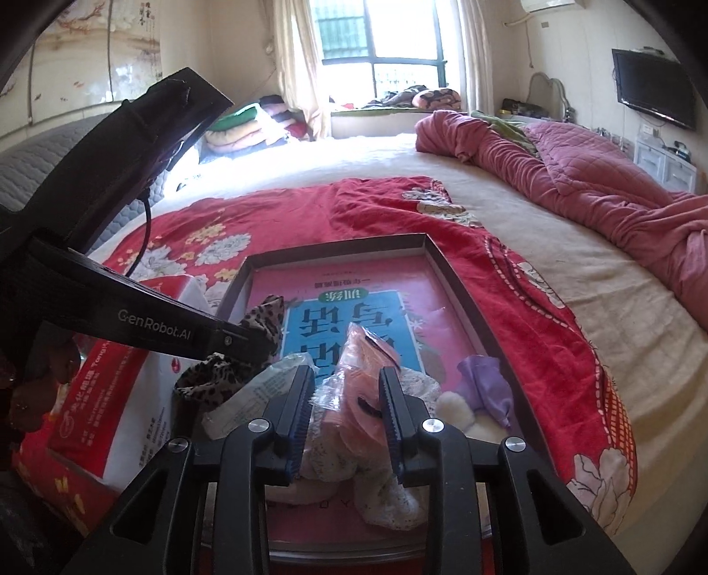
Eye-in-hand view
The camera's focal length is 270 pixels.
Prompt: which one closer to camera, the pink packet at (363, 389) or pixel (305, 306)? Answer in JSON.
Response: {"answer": "pink packet at (363, 389)"}

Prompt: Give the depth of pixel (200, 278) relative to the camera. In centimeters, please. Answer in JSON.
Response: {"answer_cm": 34.3}

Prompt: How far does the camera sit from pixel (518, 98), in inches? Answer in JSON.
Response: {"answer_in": 79.3}

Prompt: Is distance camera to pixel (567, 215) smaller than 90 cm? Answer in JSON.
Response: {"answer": true}

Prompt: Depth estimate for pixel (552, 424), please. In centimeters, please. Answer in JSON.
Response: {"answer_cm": 13.5}

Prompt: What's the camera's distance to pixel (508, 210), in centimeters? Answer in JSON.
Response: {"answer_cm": 45.8}

